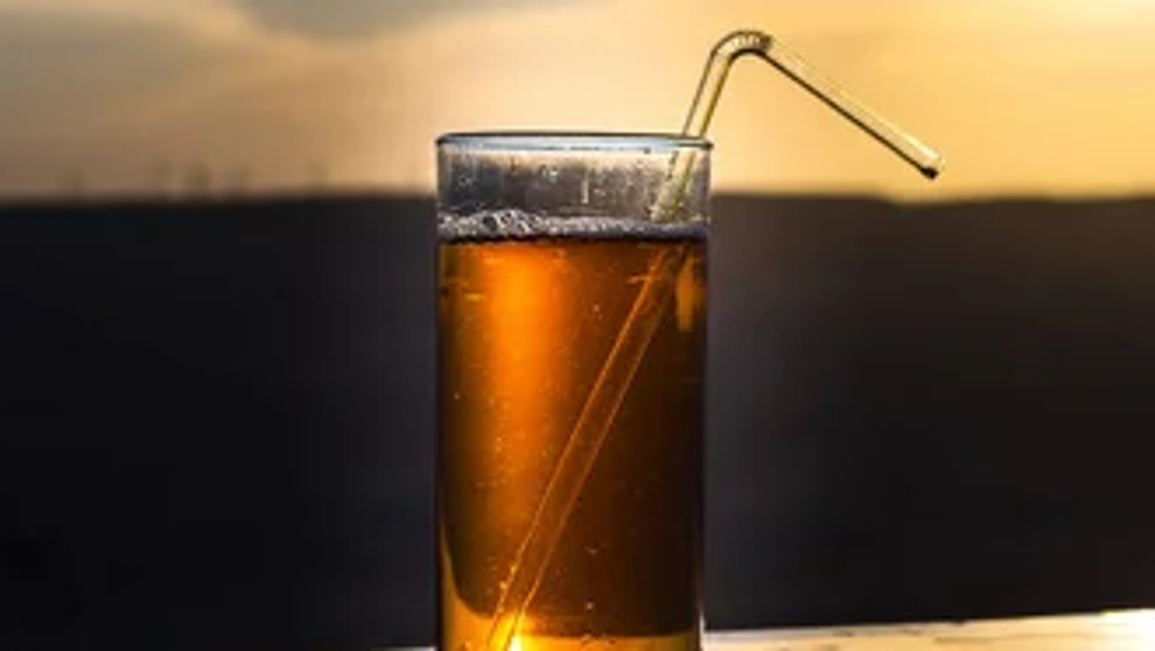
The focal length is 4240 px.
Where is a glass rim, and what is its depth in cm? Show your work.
Position in the image: (572, 141)
Opposite edges: (439, 138), (712, 141)
Span in the image = √((712 − 439)² + (141 − 138)²) = 273 px
True span ≈ 6.1 cm
Distance from the camera = focal length × true span / span in the image = 4240 × 6.1 / 273 = 94.7 cm
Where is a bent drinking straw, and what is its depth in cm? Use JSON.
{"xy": [645, 334], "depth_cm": 95.2}
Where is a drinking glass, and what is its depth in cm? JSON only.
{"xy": [572, 442], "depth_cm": 94.4}
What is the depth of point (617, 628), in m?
0.938
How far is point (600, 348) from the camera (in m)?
0.946
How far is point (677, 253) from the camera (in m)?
0.958
